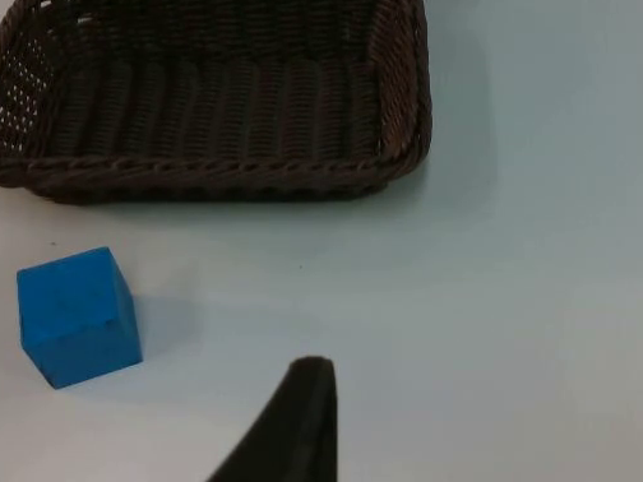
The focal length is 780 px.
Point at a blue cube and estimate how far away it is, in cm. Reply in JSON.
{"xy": [77, 315], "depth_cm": 40.5}
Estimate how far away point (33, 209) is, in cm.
51.8
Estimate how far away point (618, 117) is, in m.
0.552
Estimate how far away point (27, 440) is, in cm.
41.4
